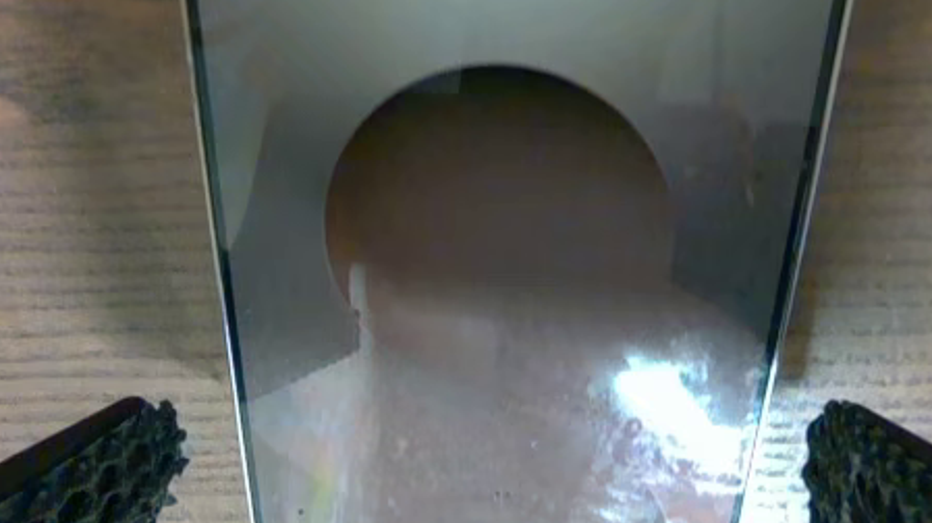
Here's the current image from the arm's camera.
After a 0.03 m push forward along its pointing axis, is the end effector still shy of the phone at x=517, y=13? Yes or no? no
Please tell me if, in the camera image, the end effector must shift up or down to be aimed at the phone. Tell me briefly. Up in the wrist-cam view.
How far across, left or right, is the phone from the jaws? Tell me briefly. Probably 0.004 m right.
